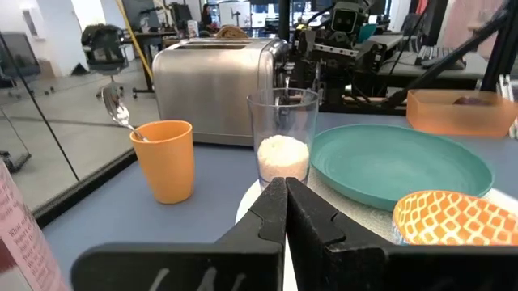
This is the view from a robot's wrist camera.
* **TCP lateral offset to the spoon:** 20 centimetres to the left
